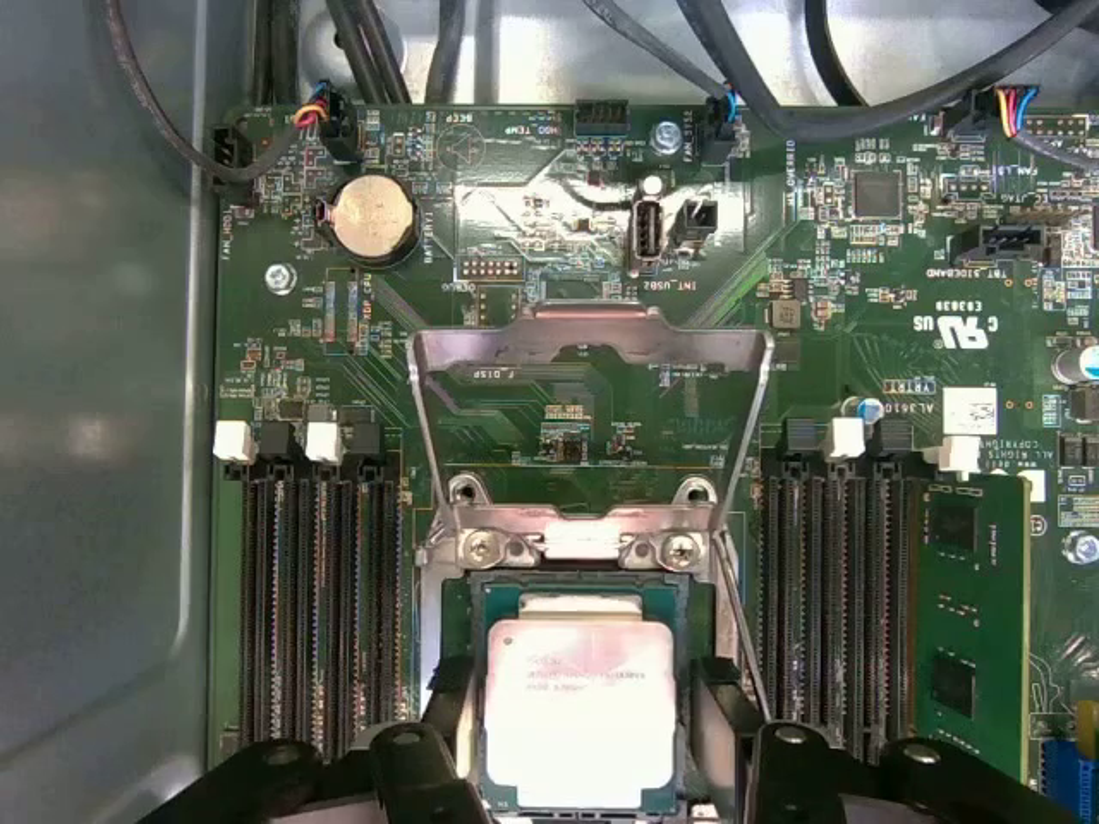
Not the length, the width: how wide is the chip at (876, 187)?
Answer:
0.011 metres.
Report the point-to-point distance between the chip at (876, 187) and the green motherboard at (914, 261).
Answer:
0.020 metres.
